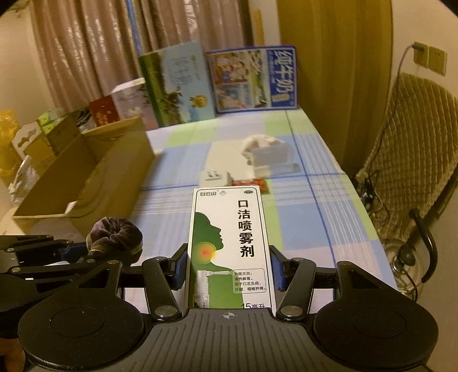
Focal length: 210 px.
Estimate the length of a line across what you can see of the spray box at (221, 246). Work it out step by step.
True span ≈ 4.8 cm
Edge pixels: (188, 245), (268, 249)
Span in pixels = √((268 - 188)² + (249 - 245)²) = 80 px
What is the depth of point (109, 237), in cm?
16.7
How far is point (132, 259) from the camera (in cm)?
17.5
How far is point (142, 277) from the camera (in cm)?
8.2
